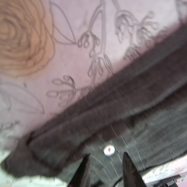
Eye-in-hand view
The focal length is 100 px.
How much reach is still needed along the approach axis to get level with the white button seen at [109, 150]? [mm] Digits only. 7
